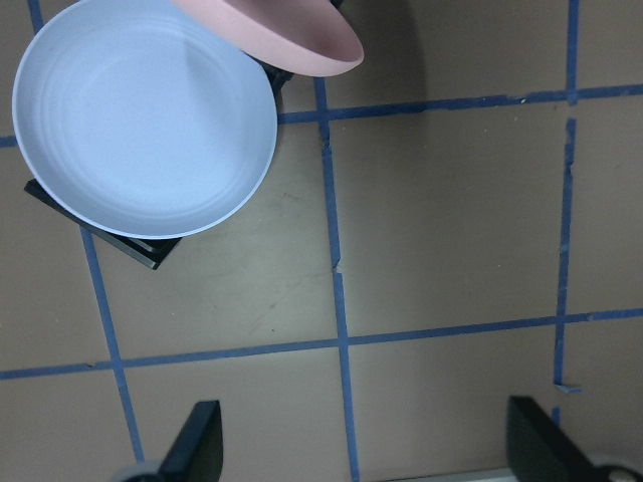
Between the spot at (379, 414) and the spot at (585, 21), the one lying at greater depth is the spot at (379, 414).
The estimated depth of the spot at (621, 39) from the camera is forty-two centimetres.
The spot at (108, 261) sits forty-four centimetres from the camera.
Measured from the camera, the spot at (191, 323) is forty-six centimetres away.
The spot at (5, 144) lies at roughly forty centimetres from the camera.
